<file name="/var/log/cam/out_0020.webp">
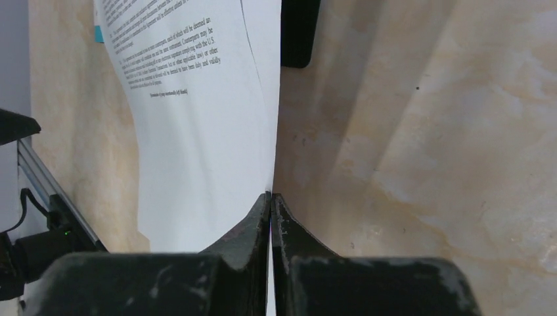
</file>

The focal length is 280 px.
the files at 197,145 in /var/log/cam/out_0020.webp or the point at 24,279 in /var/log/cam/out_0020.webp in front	files at 197,145 in /var/log/cam/out_0020.webp
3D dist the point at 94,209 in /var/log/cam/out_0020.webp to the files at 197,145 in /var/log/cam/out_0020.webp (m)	0.27
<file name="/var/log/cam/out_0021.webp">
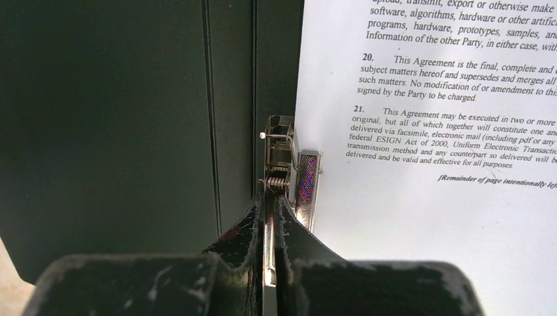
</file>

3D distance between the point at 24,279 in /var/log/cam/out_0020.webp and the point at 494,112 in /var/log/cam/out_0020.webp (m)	0.51
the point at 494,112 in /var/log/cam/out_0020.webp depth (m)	0.12
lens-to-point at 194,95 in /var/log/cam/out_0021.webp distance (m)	0.20
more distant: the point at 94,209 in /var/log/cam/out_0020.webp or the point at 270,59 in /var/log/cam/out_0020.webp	point at 94,209 in /var/log/cam/out_0020.webp
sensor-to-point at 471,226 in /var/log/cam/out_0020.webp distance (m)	0.13
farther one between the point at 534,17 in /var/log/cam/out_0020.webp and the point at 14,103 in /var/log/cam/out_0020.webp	point at 14,103 in /var/log/cam/out_0020.webp
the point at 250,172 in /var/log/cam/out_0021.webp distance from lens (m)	0.22
